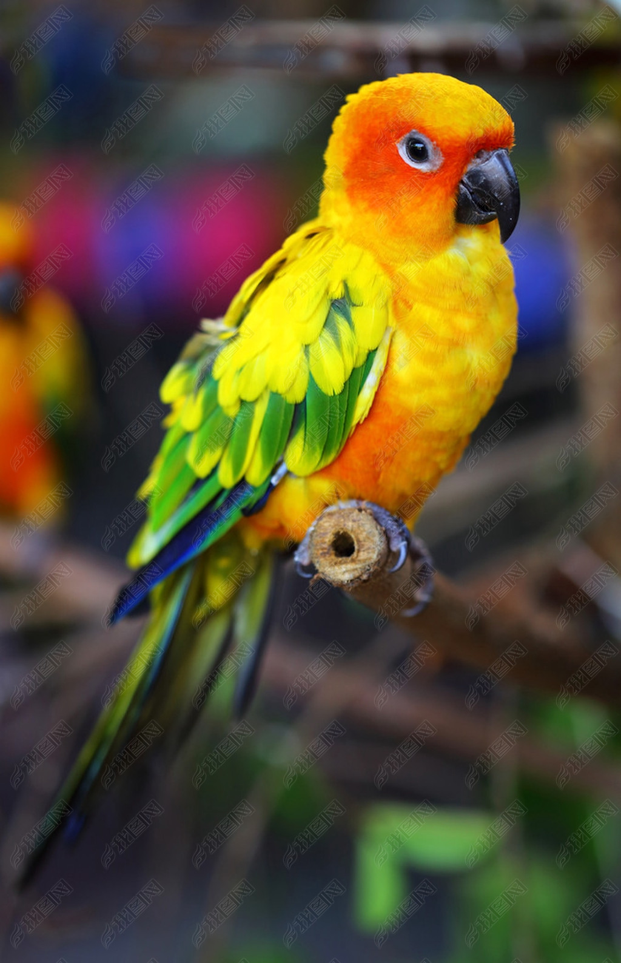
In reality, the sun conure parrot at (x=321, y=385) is 8 cm wide.
